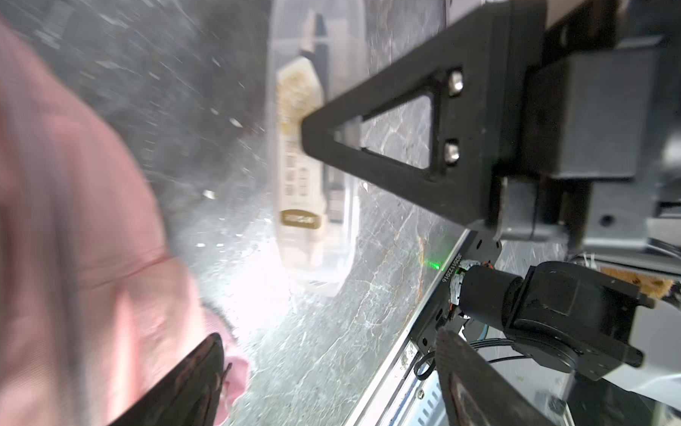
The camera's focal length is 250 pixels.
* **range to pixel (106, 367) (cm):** 11
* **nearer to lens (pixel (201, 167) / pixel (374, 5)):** pixel (201, 167)
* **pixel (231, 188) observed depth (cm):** 18
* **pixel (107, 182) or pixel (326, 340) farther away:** pixel (326, 340)
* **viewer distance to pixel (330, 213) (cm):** 12
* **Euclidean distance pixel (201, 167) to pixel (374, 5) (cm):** 21
